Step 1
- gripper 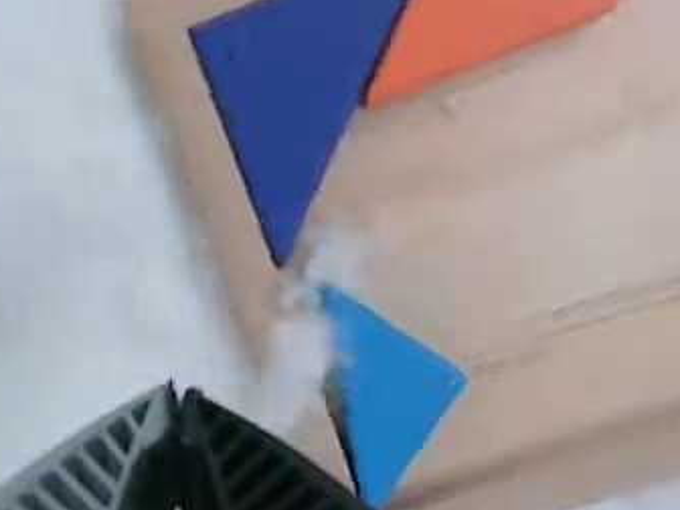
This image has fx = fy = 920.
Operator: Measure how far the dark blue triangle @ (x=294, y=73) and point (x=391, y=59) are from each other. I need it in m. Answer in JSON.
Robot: {"result_m": 0.017}
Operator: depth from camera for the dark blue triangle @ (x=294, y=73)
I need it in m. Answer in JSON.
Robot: {"result_m": 0.163}
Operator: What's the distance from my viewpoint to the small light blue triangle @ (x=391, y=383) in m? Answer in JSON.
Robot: {"result_m": 0.180}
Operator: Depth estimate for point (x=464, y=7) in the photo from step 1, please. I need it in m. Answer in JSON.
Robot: {"result_m": 0.165}
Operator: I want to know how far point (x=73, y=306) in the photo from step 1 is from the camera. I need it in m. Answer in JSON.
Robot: {"result_m": 0.173}
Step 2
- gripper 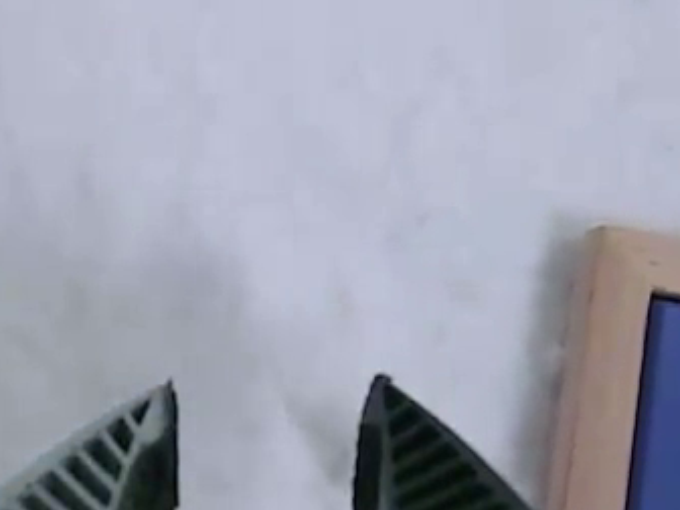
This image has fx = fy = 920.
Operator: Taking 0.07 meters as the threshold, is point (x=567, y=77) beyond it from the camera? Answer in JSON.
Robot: {"result": true}
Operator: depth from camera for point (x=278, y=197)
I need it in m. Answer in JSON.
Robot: {"result_m": 0.155}
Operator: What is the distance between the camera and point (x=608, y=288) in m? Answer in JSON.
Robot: {"result_m": 0.158}
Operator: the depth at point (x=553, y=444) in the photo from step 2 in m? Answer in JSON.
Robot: {"result_m": 0.157}
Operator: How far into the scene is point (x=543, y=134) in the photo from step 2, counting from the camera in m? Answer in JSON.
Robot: {"result_m": 0.162}
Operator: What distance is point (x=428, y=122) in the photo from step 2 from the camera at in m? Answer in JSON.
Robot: {"result_m": 0.160}
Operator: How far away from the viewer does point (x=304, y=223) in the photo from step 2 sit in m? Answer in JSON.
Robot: {"result_m": 0.155}
